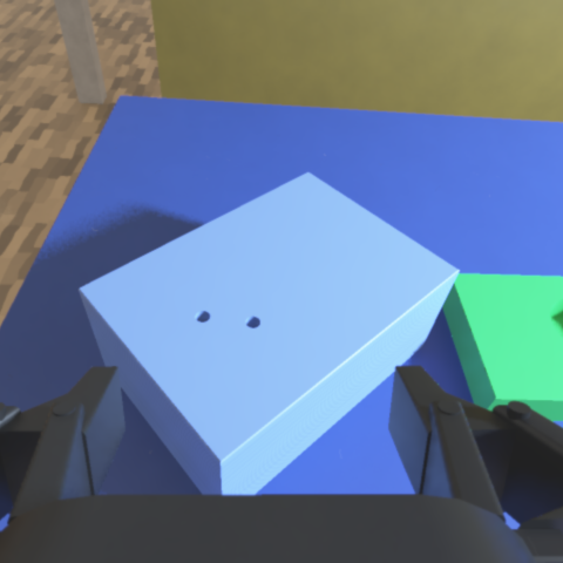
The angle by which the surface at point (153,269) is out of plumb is 90 degrees.
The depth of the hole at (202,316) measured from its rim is 0.6 cm.
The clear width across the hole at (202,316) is 0.7 cm.
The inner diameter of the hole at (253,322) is 0.7 cm.
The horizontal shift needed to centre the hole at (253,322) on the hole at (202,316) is 2.2 cm.
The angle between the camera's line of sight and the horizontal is 47 degrees.
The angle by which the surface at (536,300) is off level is 0 degrees.
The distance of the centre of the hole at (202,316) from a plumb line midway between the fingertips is 7.1 cm.
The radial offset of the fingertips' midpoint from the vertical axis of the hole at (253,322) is 6.5 cm.
